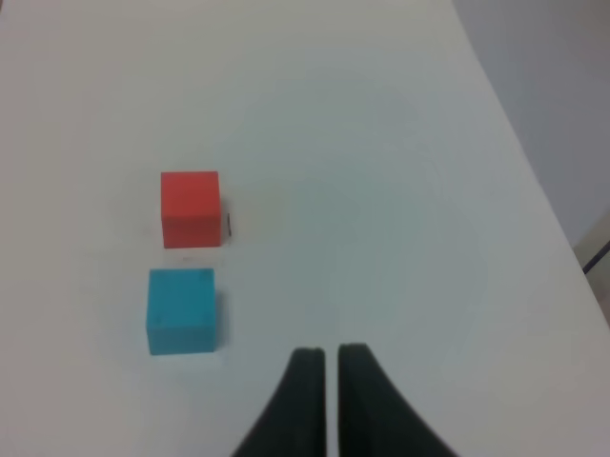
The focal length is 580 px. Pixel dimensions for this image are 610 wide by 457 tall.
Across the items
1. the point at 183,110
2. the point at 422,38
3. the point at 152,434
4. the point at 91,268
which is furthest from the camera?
the point at 422,38

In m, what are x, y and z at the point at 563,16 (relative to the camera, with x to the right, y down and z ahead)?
(0.228, -0.189, 0.521)

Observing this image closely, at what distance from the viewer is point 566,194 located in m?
0.526

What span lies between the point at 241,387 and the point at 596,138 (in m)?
0.353

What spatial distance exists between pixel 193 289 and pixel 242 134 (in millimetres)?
192

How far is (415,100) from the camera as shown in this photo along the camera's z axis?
584 millimetres

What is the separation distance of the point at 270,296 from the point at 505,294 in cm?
18.3

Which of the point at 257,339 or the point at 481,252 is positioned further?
the point at 481,252

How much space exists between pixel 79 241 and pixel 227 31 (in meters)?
0.295

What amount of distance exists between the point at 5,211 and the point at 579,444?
42.6 cm

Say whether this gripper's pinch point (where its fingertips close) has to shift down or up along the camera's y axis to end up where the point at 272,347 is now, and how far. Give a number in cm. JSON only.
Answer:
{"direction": "down", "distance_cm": 5.0}

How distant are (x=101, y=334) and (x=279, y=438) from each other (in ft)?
1.059

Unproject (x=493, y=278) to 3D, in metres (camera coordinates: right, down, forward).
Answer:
(0.146, 0.039, 0.458)

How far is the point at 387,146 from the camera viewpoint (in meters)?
0.535

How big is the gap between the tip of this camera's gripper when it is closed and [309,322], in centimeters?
28.9

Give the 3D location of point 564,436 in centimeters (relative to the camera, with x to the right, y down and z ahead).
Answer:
(16.9, 13.6, 38.5)

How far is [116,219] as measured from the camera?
43.4 centimetres

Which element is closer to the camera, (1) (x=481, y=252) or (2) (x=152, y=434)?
(2) (x=152, y=434)

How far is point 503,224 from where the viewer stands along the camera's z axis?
0.497m

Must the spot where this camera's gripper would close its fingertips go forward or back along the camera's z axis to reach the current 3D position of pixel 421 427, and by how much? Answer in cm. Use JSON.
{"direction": "back", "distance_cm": 3.4}

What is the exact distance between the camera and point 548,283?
1.523 ft

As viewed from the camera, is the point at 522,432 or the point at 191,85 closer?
the point at 522,432

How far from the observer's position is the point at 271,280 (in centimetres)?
42.3

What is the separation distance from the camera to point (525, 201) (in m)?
0.519

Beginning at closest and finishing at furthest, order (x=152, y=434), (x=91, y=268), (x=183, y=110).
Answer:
1. (x=152, y=434)
2. (x=91, y=268)
3. (x=183, y=110)

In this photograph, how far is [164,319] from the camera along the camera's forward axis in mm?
351

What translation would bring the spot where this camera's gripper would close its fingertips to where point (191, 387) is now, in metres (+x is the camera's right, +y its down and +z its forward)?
(-0.075, 0.069, 0.244)
